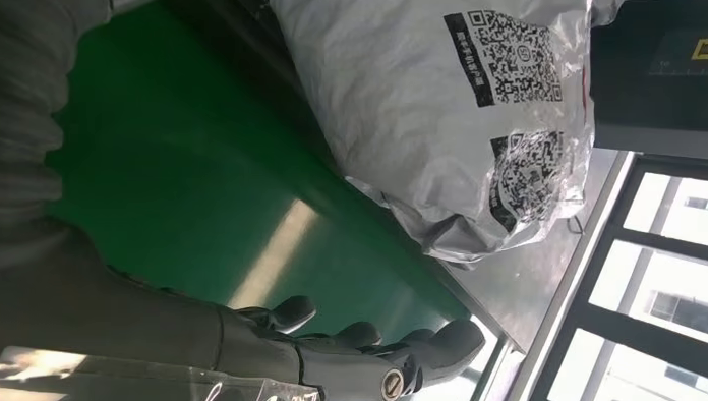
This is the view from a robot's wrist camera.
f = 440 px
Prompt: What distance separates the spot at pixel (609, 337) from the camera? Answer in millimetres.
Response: Approximately 2950 millimetres

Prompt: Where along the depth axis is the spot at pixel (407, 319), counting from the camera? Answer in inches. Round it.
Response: Approximately 19 inches

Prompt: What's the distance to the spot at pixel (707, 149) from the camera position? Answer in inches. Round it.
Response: Approximately 13 inches

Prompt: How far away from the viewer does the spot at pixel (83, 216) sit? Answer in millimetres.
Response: Approximately 251 millimetres

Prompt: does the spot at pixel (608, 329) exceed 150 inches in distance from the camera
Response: Nope

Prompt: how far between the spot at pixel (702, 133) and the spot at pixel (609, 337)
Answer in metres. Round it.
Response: Approximately 3.19 metres

